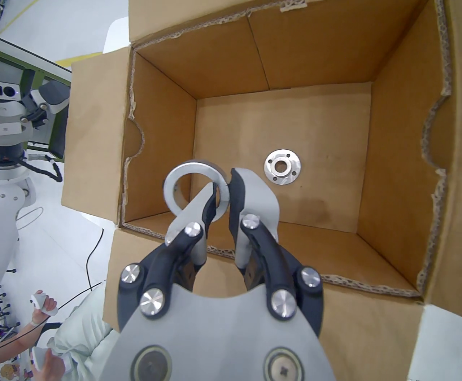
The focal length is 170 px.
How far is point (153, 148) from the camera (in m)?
0.26
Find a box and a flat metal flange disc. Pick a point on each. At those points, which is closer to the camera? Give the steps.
Box: pixel (397, 144), depth ≈ 15.7 cm
Flat metal flange disc: pixel (281, 167), depth ≈ 28.1 cm
Depths: 15.7 < 28.1
Closer: box
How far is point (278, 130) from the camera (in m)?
0.28
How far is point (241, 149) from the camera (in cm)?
31.2
